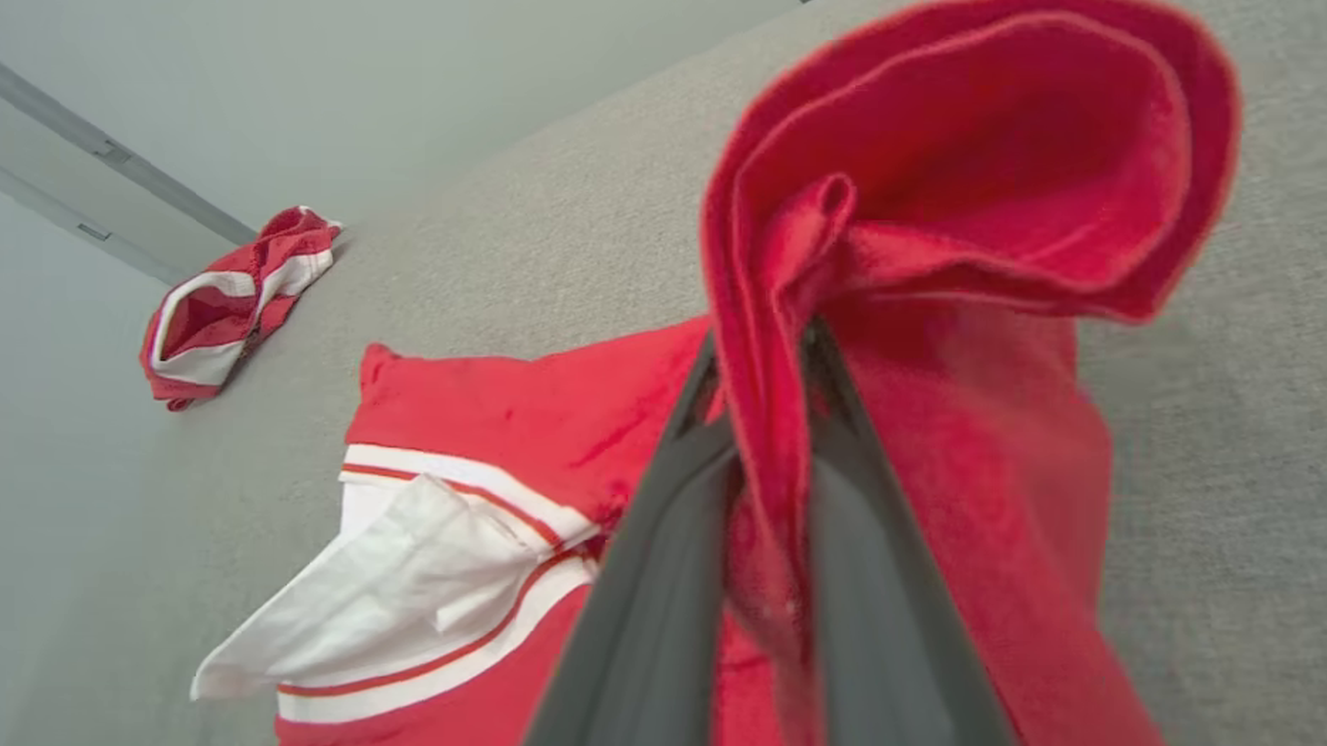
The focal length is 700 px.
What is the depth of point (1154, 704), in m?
0.148
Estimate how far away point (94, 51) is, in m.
0.783
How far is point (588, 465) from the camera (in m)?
0.264
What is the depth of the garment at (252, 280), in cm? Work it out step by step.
Physical size ≈ 18.2 cm
Edge pixels: (151, 386), (316, 214)
Size in the image = √((316 - 151)² + (386 - 214)²) = 238 px
Depth = focal length · physical size / size in the image = 700 · 18.2 / 238 = 53.5 cm
